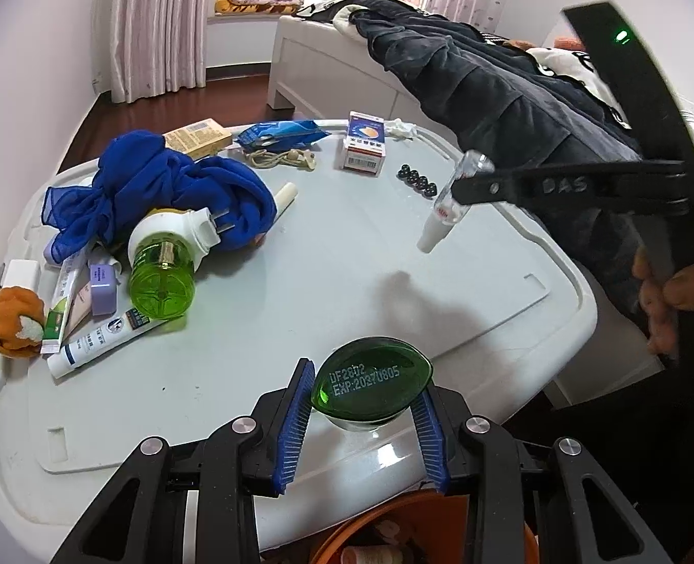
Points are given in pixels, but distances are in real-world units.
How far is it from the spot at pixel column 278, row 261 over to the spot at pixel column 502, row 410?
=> 21.1cm
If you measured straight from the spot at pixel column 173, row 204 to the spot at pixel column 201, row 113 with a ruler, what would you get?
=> Straight line: 135.8cm.
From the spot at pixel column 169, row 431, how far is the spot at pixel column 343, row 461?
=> About 10.7cm.
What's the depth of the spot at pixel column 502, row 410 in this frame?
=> That's 19.8cm.
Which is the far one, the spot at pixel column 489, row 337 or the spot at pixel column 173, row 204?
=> Probably the spot at pixel column 489, row 337.
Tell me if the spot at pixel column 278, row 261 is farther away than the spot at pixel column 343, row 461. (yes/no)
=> yes
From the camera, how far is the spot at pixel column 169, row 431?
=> The depth is 15.2cm.
